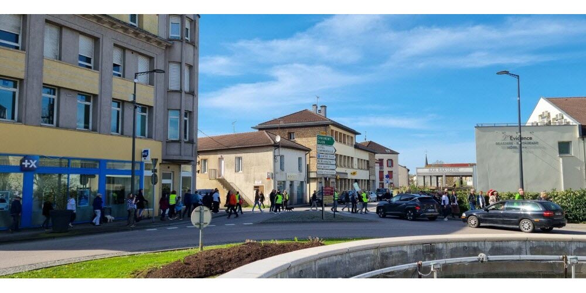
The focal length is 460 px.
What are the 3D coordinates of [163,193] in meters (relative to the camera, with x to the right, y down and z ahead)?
(-7.12, 2.60, 25.41)

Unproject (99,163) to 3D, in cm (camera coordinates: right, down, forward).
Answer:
(-999, 89, 2384)

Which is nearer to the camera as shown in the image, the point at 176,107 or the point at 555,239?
the point at 555,239

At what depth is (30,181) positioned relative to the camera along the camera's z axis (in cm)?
2017

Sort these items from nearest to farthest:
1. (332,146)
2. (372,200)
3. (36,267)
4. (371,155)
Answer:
(36,267), (332,146), (372,200), (371,155)

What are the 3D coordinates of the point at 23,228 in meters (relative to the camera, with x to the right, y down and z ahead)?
(-11.51, 3.49, 19.70)

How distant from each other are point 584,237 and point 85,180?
2097 centimetres

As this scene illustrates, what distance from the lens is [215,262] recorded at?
27.5ft

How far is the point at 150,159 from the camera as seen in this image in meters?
27.0

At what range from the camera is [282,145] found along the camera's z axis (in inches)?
1789

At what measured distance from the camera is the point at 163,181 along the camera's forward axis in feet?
93.3

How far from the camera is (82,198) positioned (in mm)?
22781

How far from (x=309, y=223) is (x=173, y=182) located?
11249 millimetres

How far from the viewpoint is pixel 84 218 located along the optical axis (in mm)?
22656

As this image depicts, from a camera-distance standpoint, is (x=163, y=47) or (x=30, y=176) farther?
(x=163, y=47)

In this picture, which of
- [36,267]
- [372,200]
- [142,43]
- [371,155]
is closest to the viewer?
[36,267]

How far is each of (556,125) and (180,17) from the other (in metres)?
29.4

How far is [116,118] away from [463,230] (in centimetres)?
1880

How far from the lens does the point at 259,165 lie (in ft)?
146

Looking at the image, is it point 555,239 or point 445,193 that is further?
point 445,193

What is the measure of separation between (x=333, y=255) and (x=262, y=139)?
3760 centimetres

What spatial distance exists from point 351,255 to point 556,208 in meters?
13.0

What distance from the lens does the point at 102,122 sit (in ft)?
79.3
